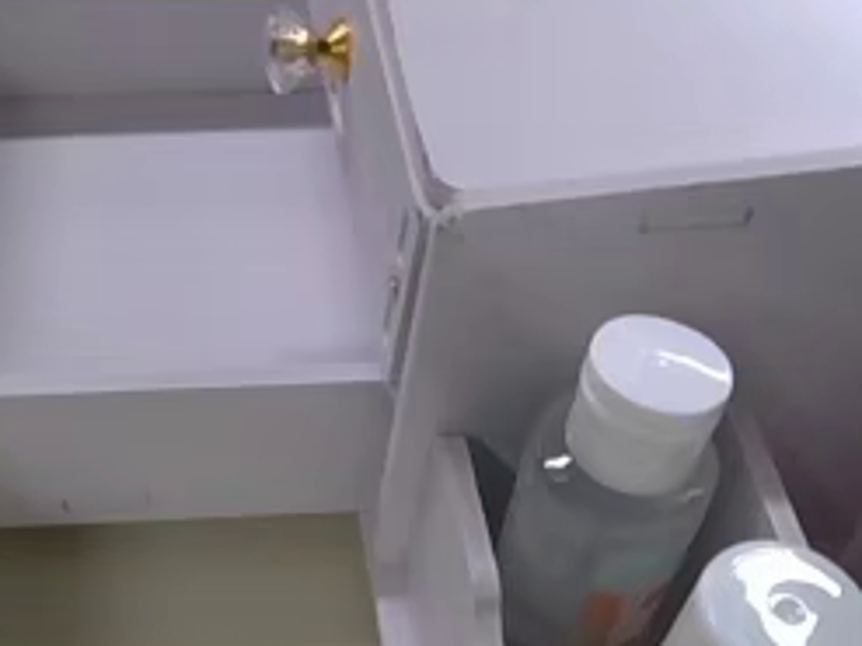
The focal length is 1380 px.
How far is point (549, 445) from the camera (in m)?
0.235
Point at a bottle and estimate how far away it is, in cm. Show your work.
Pixel: (619, 466)
Endpoints: (516, 490), (675, 570)
Size in the image = sqrt((675 - 516)^2 + (570 - 490)^2) = 178 px
True size: about 3.0 cm
Depth = focal length * true size / size in the image = 1380 * 3.0 / 178 = 23.3 cm
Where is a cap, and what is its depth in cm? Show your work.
Pixel: (657, 378)
Endpoints: (619, 491), (675, 322)
Size in the image = sqrt((675 - 619)^2 + (491 - 322)^2) = 178 px
True size: about 2.8 cm
Depth = focal length * true size / size in the image = 1380 * 2.8 / 178 = 21.7 cm
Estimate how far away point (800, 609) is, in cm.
17.9
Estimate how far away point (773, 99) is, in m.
0.244
